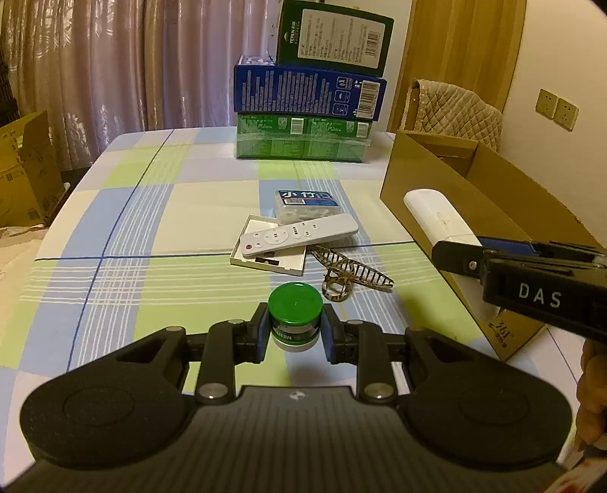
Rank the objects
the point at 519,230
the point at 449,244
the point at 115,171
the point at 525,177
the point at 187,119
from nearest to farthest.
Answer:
the point at 449,244 < the point at 519,230 < the point at 525,177 < the point at 115,171 < the point at 187,119

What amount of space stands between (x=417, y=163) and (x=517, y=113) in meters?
0.80

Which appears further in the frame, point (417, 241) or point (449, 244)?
point (417, 241)

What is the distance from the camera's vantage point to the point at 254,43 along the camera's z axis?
113.7cm

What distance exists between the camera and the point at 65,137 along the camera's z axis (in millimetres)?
1148

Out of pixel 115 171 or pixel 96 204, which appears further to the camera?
pixel 115 171

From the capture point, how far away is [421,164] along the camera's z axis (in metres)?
0.35

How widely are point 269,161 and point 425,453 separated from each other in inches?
21.20

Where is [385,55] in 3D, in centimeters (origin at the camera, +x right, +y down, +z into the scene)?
(16.2, -34.1, 42.1)

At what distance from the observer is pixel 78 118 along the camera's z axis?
1.12 metres

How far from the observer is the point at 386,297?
310mm

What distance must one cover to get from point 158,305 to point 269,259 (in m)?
0.14

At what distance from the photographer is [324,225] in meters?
0.35

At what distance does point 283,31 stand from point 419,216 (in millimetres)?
393

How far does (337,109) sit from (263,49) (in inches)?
39.74

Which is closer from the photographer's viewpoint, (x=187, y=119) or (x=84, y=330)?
(x=84, y=330)

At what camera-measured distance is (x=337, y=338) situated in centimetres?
10.3

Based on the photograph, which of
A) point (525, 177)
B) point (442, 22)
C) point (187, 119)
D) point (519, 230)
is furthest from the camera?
point (187, 119)

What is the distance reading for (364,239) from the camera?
386mm

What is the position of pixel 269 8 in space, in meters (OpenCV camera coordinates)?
(-0.134, -1.124, 1.020)

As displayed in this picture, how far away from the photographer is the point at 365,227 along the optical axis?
0.41 meters

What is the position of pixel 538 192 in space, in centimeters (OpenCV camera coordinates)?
(39.7, -7.9, 33.6)

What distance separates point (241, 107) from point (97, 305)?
0.39 meters
